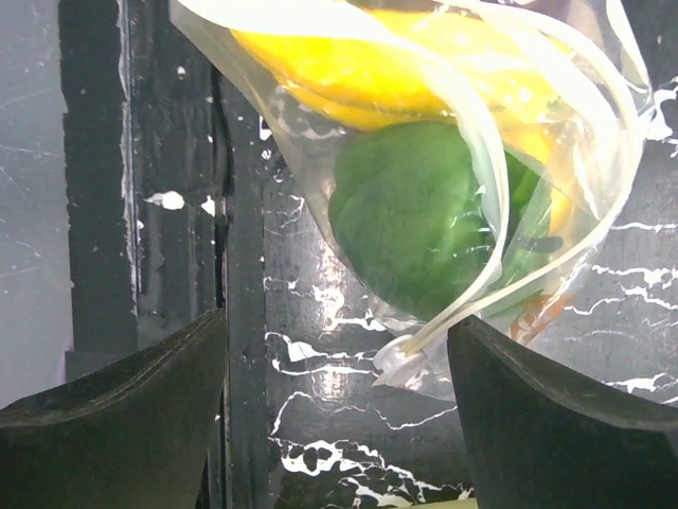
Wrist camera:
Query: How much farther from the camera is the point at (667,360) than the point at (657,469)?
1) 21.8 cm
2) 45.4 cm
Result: 1
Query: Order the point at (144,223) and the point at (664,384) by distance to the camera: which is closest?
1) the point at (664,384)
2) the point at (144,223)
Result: 1
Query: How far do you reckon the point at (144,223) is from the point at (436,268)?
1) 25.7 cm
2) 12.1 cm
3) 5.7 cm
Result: 1
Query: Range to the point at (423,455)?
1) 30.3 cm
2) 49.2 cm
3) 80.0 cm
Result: 1
